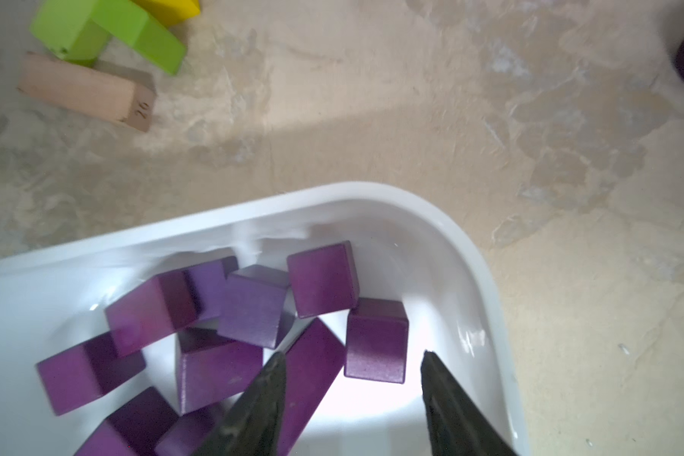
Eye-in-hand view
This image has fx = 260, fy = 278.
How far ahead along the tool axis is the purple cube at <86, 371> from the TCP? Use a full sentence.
Moving straight along its axis, the tool tip reaches the level of the purple cube at <86, 371> after 1.0 inches.
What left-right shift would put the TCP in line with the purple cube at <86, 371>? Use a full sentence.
The lateral shift required before the jaws line up with the purple cube at <86, 371> is 5.6 inches left.
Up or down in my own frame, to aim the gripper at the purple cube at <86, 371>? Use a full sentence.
In the gripper frame, pointing straight at the purple cube at <86, 371> requires the gripper to move down.
